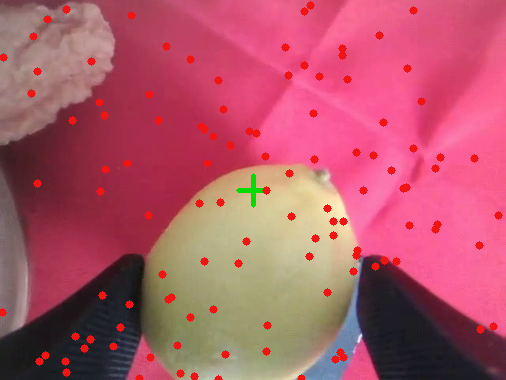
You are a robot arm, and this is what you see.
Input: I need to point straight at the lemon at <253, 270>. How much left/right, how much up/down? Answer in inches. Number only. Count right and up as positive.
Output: (-0.1, +0.7)
